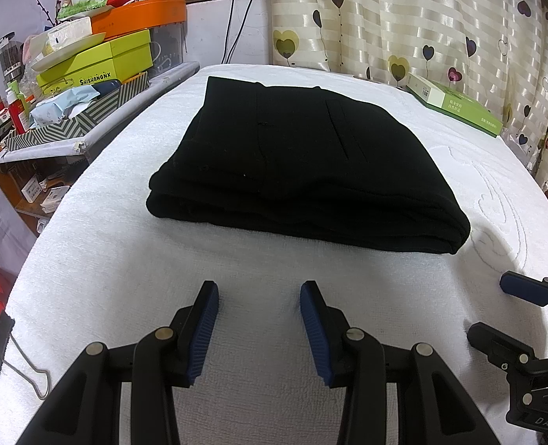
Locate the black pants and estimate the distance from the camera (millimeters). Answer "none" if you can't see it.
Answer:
(301, 168), 120 mm
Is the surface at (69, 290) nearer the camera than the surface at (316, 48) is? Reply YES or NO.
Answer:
YES.
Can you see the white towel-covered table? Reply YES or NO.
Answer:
YES.
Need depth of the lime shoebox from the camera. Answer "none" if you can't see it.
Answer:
Around 288 mm.
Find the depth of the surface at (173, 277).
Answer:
Around 123 mm.
